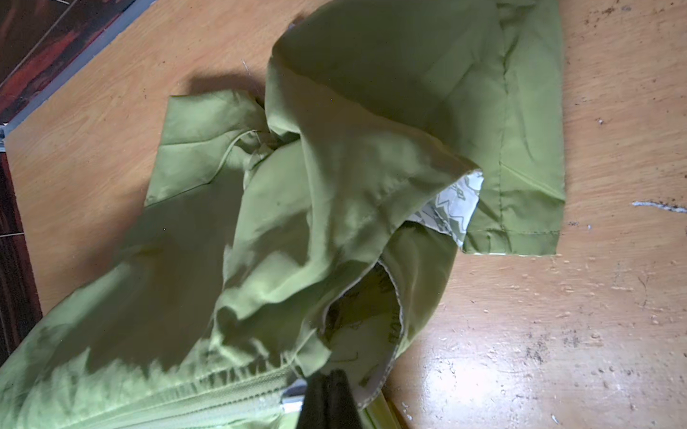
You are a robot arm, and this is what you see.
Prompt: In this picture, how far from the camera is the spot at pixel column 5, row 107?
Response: About 56.4 cm.

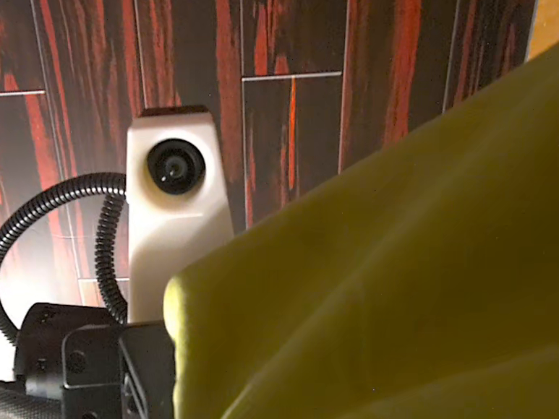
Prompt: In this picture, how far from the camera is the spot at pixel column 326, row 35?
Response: About 55.8 cm.

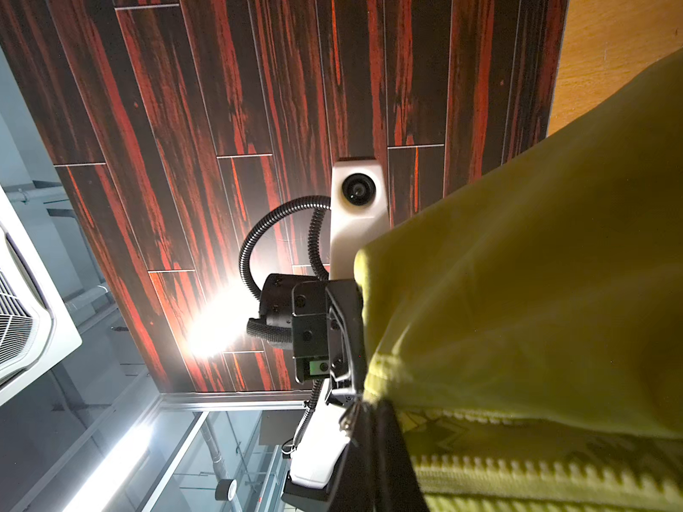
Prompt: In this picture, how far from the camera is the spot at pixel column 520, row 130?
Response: About 50.7 cm.

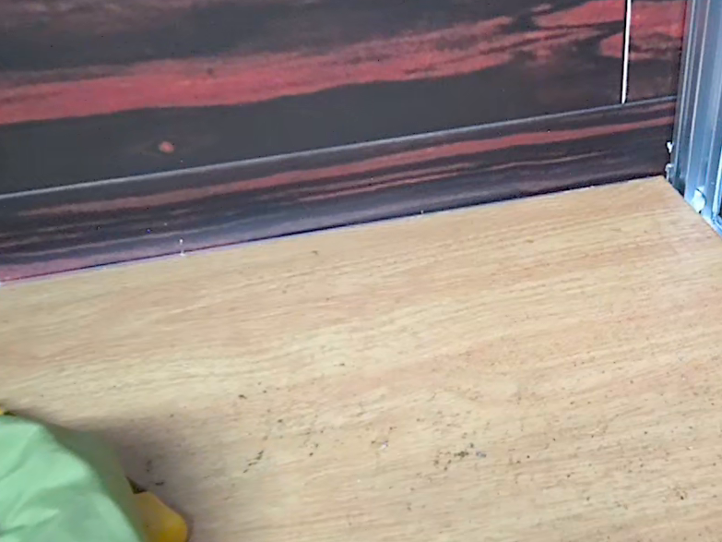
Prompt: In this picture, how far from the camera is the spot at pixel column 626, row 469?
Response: About 23.3 cm.

